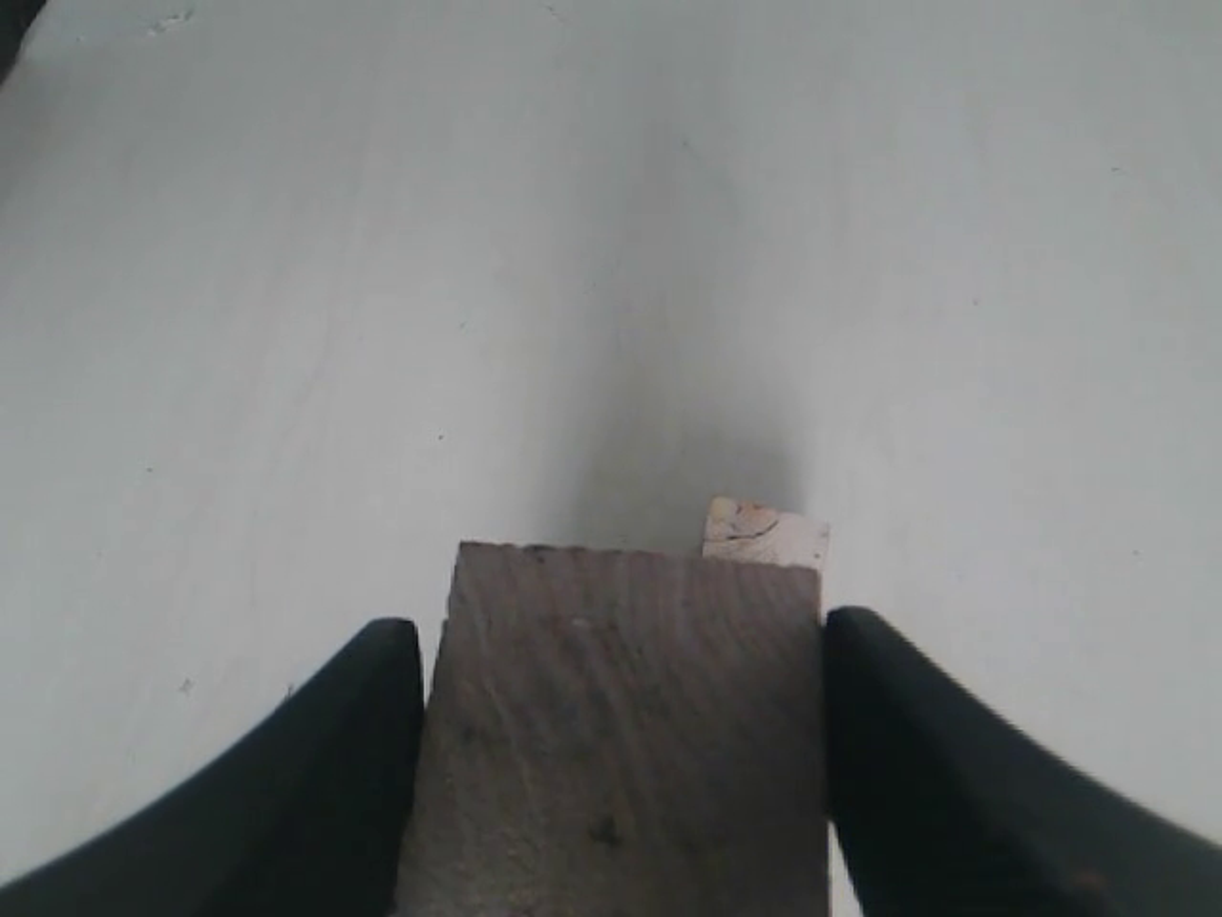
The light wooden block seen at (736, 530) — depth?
0.308 meters

